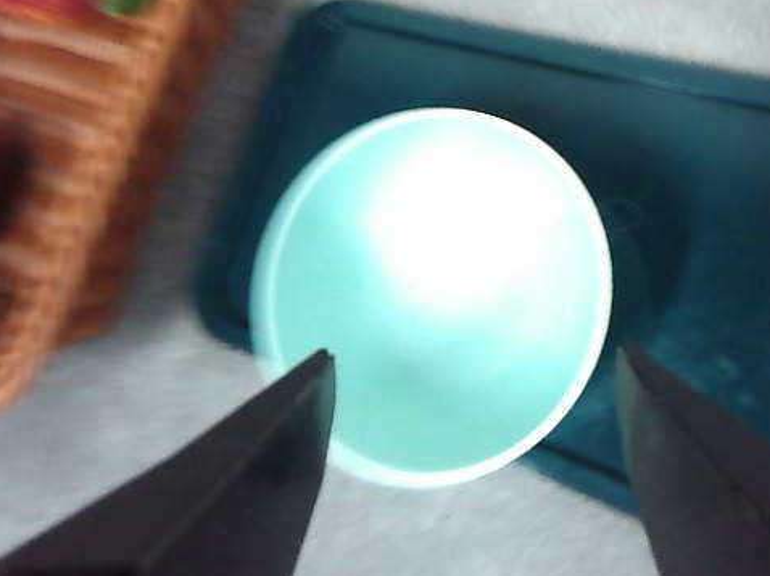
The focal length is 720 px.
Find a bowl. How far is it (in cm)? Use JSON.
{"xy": [432, 293], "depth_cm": 29.6}
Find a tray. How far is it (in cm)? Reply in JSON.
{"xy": [749, 232], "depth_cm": 26.4}
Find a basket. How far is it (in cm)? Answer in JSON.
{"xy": [107, 150], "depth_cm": 28.3}
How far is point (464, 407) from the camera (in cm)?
26.0
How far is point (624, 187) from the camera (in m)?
0.281
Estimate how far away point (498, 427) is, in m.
0.238
